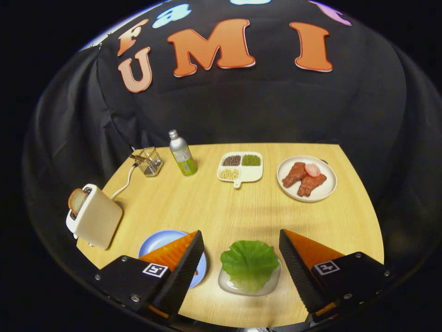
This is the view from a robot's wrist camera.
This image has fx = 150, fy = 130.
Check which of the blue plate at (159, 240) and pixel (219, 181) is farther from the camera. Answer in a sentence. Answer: Given the blue plate at (159, 240) and pixel (219, 181), the farther one from the lens is pixel (219, 181).
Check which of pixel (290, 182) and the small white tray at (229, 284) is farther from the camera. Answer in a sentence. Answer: Given pixel (290, 182) and the small white tray at (229, 284), the farther one from the lens is pixel (290, 182).
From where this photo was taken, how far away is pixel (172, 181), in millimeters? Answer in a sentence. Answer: The range from the camera to pixel (172, 181) is 564 millimeters.
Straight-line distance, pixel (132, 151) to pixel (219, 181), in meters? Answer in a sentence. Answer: Taking depth into account, pixel (132, 151) and pixel (219, 181) are 1.00 meters apart.
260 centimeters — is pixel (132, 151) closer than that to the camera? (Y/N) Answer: Y
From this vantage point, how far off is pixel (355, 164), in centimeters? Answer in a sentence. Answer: The distance between the lens and pixel (355, 164) is 57 centimeters.
